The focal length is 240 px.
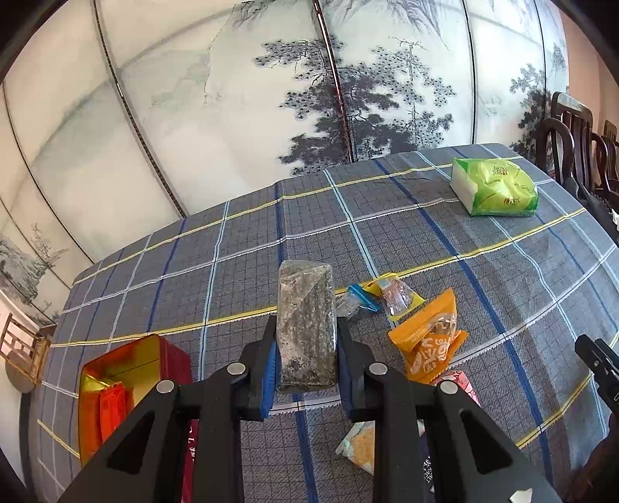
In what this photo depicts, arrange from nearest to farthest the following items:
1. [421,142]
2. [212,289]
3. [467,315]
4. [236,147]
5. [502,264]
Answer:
[467,315]
[502,264]
[212,289]
[236,147]
[421,142]

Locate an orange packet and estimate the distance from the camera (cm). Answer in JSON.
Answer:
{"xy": [428, 344], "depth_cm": 16.3}

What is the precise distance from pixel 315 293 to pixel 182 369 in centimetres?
19.8

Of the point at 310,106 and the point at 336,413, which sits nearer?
the point at 336,413

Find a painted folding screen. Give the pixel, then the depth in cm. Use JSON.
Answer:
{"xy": [271, 116], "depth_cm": 47.7}

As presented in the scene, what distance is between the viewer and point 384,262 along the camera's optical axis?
26.8cm

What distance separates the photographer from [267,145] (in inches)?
20.83

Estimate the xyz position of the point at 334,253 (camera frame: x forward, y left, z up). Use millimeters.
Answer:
(296, -32, 12)

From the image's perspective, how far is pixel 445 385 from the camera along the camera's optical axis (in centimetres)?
5.9

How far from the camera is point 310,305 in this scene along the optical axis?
0.340 feet

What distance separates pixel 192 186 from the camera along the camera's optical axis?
22.40 inches

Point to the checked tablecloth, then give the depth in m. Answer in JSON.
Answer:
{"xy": [484, 294], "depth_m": 0.205}

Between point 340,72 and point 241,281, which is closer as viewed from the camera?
point 241,281

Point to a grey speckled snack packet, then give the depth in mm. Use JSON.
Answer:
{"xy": [306, 306], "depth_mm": 103}

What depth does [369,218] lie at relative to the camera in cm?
32.4

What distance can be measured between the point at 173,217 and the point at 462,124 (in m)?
0.962

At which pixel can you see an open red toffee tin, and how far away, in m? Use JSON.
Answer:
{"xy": [170, 358], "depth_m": 0.200}

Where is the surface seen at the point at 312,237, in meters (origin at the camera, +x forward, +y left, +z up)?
(0.324, -0.006, 0.034)

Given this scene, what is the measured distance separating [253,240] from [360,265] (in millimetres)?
169

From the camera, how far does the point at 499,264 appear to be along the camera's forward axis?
8.66 inches

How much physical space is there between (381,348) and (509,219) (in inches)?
11.10

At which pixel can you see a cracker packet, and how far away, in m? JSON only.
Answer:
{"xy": [364, 445], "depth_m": 0.136}

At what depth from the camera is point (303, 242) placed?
0.322 metres
